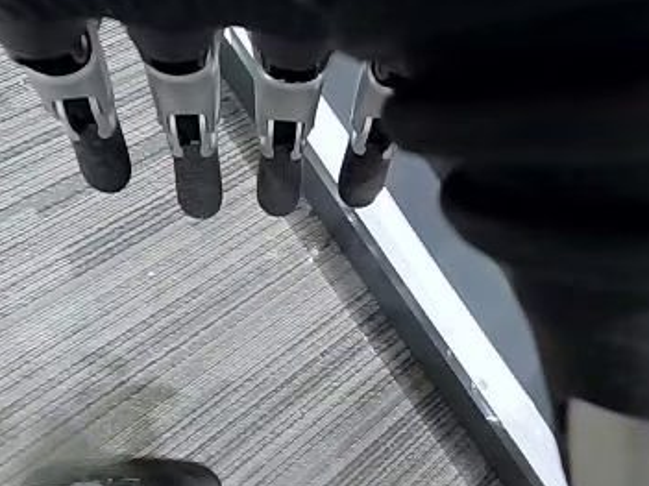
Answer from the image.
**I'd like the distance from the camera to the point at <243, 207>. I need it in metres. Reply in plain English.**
Maybe 0.658 metres.

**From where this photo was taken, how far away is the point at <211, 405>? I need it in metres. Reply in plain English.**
0.594 metres from the camera.

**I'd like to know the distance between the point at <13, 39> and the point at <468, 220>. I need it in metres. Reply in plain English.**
Best guess: 0.082 metres.

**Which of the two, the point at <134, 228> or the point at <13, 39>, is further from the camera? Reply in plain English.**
The point at <134, 228> lies farther out.

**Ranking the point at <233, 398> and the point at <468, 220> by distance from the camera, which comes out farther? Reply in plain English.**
It would be the point at <233, 398>.

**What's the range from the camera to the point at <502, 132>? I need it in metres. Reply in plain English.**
Close to 0.065 metres.

